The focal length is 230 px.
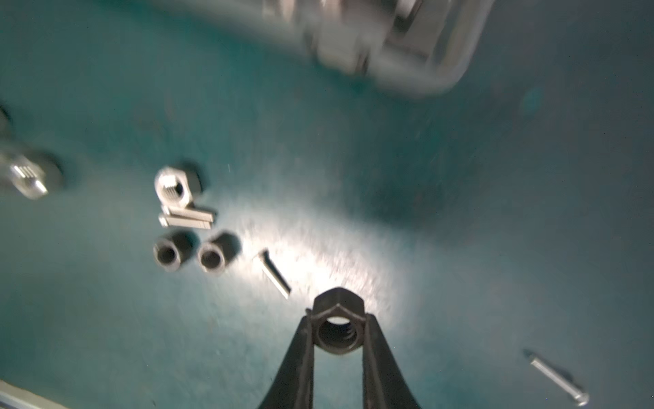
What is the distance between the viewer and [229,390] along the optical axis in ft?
0.624

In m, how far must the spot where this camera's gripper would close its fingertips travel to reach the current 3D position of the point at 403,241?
0.081

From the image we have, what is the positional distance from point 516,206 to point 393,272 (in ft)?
0.287

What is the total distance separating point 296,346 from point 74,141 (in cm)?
22.9

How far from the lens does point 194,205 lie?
0.556 ft

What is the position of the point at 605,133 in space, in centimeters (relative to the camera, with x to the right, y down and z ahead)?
(15.9, -3.6, 13.5)

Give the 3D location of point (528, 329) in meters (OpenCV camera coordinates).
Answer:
(0.132, 0.085, 0.157)

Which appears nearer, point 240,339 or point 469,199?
point 469,199

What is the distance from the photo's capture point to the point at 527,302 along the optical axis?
0.154 metres

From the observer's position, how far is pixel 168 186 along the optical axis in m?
0.158

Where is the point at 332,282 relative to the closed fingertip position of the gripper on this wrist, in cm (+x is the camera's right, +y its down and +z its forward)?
(-0.2, 0.8, 7.3)

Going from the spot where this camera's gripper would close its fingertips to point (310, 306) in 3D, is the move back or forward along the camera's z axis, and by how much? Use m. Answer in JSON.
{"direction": "forward", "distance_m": 0.077}

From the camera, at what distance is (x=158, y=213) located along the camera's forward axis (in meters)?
0.174

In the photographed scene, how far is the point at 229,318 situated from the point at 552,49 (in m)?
0.274

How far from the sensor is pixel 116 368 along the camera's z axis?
0.654 feet

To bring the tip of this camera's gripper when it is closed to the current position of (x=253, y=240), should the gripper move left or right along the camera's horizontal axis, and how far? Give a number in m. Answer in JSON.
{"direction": "left", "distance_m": 0.060}

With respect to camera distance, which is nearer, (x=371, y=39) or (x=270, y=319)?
(x=371, y=39)

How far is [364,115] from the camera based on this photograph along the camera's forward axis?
0.148m

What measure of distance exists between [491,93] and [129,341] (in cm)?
32.6

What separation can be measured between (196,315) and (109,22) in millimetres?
208

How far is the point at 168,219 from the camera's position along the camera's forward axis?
166mm

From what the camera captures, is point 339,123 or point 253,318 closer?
point 339,123

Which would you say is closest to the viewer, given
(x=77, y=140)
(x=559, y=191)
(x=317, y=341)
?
(x=317, y=341)

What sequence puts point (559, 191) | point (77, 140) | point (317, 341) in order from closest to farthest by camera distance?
point (317, 341), point (559, 191), point (77, 140)

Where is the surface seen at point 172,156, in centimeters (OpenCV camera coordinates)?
(-12.0, -2.8, 16.6)

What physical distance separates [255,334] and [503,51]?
0.248m

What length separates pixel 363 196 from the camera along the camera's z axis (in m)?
0.155
